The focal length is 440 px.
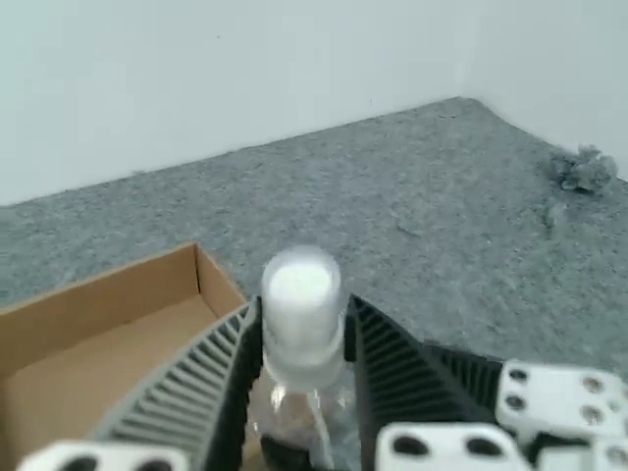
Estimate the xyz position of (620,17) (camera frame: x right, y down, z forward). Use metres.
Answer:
(0.395, -0.285, 0.562)

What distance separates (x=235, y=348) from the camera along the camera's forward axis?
10.2cm

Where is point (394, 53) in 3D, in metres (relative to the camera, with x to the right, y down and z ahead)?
(0.129, -0.293, 0.699)

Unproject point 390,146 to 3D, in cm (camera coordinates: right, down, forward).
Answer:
(11.0, -13.2, 62.8)

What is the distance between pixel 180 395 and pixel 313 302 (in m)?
0.04

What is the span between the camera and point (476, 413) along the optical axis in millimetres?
80

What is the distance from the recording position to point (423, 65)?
0.74 metres

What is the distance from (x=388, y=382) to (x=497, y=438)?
2.4 centimetres

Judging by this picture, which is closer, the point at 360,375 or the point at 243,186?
the point at 360,375

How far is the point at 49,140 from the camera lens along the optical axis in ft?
1.63

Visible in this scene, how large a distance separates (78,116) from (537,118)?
2.182 ft

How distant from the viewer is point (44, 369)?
1.134ft

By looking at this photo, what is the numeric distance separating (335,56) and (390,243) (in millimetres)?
312

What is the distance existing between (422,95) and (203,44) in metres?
0.41

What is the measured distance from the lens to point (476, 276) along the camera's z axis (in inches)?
18.15

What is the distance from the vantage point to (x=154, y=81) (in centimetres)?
52.3

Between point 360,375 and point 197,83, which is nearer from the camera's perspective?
point 360,375

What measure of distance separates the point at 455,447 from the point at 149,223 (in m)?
0.47

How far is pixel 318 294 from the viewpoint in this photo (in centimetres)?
11.5

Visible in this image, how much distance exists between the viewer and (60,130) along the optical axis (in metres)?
0.50
